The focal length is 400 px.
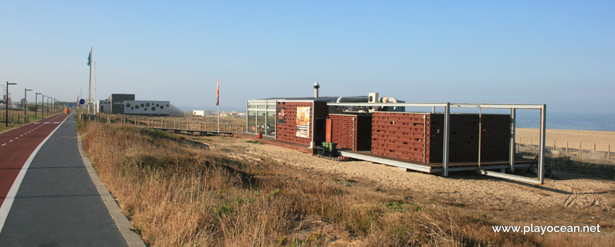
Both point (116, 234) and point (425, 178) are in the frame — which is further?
point (425, 178)

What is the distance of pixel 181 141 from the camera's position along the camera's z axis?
29422 millimetres

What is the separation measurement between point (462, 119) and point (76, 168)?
14.9 meters

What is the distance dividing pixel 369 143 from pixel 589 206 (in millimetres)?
11581

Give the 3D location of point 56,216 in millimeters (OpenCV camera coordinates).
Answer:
(-4216, 1559, 6754)

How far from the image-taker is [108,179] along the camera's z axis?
9.55m

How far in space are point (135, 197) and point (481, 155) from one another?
51.3 ft

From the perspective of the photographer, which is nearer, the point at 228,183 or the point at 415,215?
the point at 415,215

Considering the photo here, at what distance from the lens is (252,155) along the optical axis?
77.5 ft

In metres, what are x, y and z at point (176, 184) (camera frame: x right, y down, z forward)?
(-2.64, 1.23, 8.11)

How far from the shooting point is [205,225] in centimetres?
589

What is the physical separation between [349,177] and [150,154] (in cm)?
860

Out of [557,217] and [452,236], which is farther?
[557,217]

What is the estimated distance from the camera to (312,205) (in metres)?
7.74

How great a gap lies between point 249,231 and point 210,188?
3.82 meters

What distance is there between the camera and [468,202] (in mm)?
13227

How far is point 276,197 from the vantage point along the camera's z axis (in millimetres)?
7879

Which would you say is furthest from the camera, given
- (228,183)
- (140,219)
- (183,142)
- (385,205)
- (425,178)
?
(183,142)

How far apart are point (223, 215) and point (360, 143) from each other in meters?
17.5

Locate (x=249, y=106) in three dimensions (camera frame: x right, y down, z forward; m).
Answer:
(-5.24, -1.51, 36.62)

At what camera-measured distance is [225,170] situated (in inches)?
453

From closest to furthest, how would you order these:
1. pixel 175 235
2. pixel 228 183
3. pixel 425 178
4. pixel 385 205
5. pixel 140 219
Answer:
pixel 175 235 → pixel 140 219 → pixel 385 205 → pixel 228 183 → pixel 425 178

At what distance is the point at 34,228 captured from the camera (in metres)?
6.10
